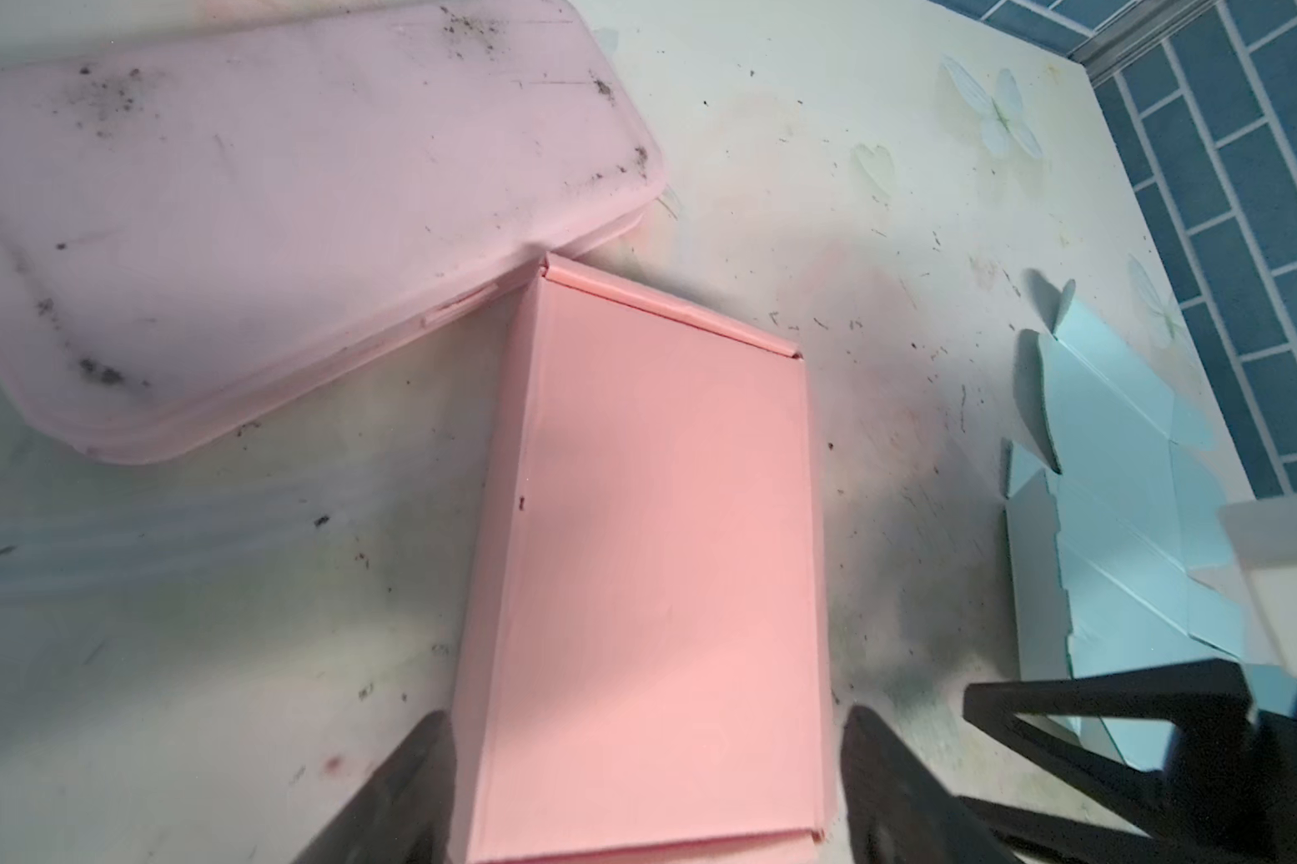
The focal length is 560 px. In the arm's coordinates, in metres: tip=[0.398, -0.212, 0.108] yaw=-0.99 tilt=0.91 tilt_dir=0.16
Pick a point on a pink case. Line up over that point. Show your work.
Pink case: pixel (195, 220)
Spot straight below the gripper: (532, 700)
Offset right in the picture ≈ -0.093 m
Offset up in the picture ≈ 0.109 m
Picture right, in the arm's axes = (cos(yaw), sin(yaw)) = (cos(-0.99), sin(-0.99)) = (0.549, -0.836)
Picture up, in the arm's axes = (-sin(yaw), cos(yaw)) = (0.836, 0.549)
Move = offset right × picture right + offset up × picture up = -0.093 × (0.549, -0.836) + 0.109 × (0.836, 0.549) = (0.040, 0.138) m
Target = tip + move = (0.398, -0.212) + (0.040, 0.138) = (0.438, -0.074) m
Length of the move = √(0.040² + 0.138²) = 0.144 m
Lined up already (within 0.02 m)? 0.144 ≥ 0.02, so no
